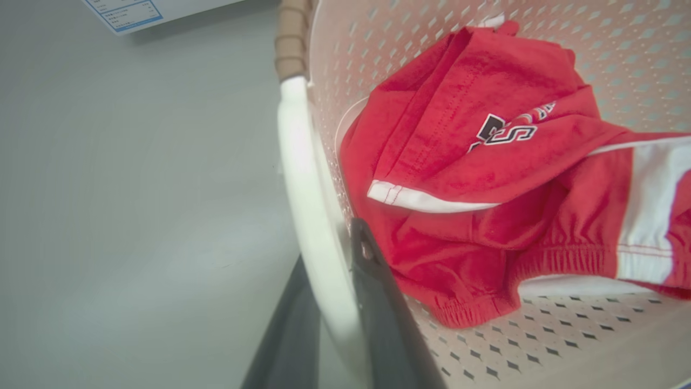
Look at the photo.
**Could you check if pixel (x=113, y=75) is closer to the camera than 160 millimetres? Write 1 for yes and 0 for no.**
0

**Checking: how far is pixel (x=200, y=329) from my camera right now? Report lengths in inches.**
about 14.9 inches

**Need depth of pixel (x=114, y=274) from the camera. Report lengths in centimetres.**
about 36.6 centimetres

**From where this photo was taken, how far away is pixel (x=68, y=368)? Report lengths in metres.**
about 0.350 metres

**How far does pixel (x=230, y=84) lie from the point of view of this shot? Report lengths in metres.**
about 0.405 metres

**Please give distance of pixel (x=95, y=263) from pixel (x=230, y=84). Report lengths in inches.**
about 12.8 inches

